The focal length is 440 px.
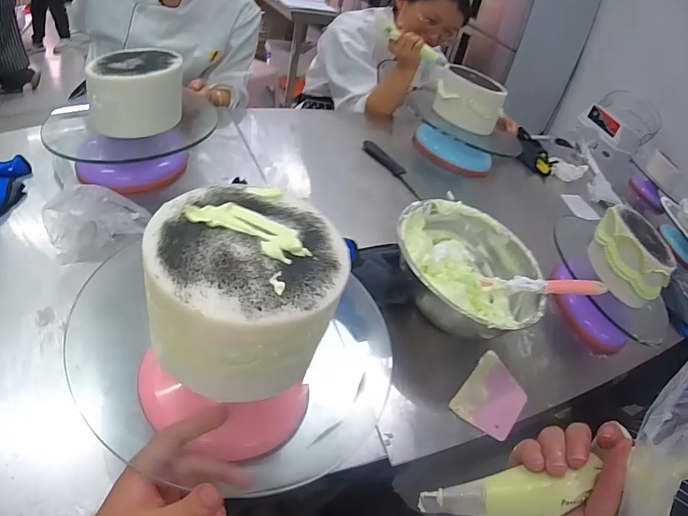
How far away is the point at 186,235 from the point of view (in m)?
0.297

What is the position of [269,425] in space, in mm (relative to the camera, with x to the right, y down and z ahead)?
(-68, 159, 393)

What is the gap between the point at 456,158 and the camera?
3.347ft

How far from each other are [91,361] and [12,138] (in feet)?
2.089

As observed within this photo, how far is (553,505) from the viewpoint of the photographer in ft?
0.724

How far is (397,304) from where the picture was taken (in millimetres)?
602

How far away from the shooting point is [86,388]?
1.266ft

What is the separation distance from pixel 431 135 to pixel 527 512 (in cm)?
90.9

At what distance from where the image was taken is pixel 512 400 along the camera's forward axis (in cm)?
53.8

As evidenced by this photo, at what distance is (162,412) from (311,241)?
22.2 centimetres

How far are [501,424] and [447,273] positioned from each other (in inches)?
8.49

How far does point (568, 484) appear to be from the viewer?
222mm

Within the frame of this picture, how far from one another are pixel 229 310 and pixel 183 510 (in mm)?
140

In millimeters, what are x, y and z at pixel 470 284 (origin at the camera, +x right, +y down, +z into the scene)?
(172, 31, 576)

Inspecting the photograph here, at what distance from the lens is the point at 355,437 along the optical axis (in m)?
0.439

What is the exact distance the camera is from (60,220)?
19.01 inches

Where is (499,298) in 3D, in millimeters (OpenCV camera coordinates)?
(241, 53, 644)
